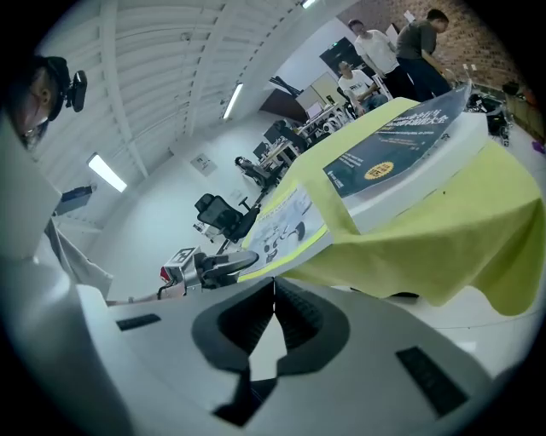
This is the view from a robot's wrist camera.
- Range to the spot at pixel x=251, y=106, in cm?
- Somewhere near 389.8 centimeters.
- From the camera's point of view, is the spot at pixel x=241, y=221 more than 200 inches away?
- no
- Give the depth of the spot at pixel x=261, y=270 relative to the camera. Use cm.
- 21.3 centimeters or so.
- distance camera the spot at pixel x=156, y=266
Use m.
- About 2.214 meters.
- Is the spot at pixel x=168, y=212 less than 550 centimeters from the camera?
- yes
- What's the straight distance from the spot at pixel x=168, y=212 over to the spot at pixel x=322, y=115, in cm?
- Estimated: 378.7 centimeters.
